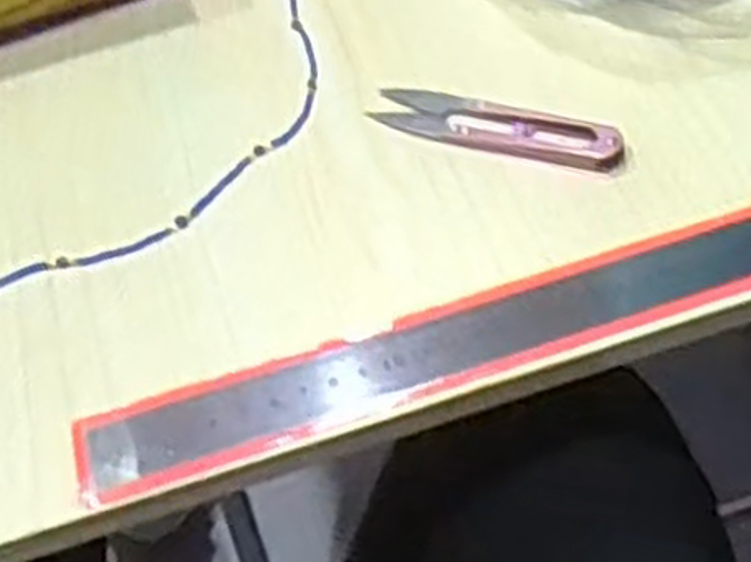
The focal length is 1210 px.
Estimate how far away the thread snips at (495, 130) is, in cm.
47.1
